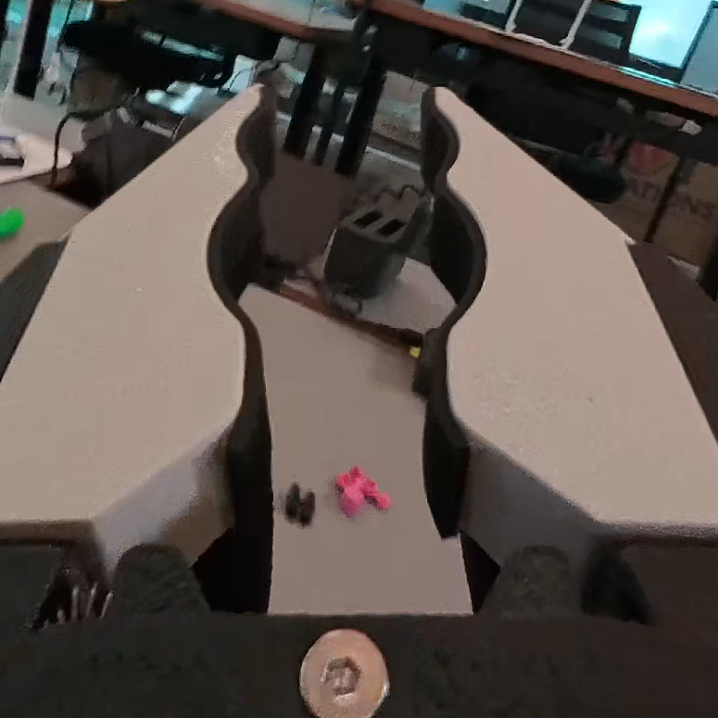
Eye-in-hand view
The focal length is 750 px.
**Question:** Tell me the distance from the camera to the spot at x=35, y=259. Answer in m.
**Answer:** 0.09 metres

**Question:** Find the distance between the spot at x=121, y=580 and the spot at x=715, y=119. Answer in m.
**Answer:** 1.75 metres

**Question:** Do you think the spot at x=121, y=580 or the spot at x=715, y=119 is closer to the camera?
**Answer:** the spot at x=121, y=580

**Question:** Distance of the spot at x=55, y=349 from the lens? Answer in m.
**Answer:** 0.08 metres

